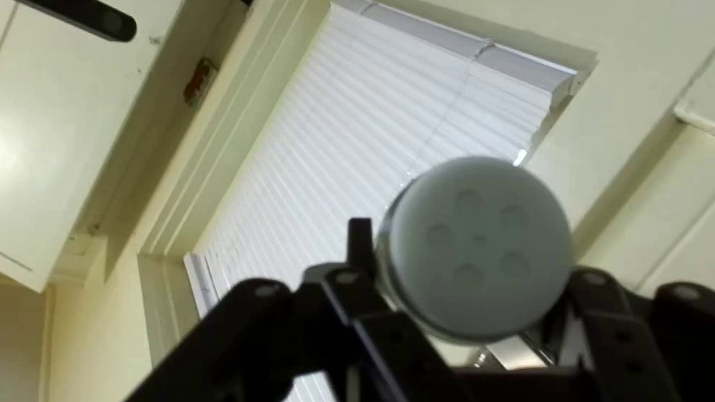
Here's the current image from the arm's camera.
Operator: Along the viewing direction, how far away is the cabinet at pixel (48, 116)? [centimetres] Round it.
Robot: about 127 cm
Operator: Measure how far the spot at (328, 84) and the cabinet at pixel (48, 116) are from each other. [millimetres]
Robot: about 731 mm
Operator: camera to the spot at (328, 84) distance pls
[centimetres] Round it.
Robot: about 107 cm
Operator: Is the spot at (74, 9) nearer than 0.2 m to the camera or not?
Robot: no
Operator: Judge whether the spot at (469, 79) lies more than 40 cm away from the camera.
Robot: yes
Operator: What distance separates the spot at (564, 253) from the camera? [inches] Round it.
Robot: about 5 in
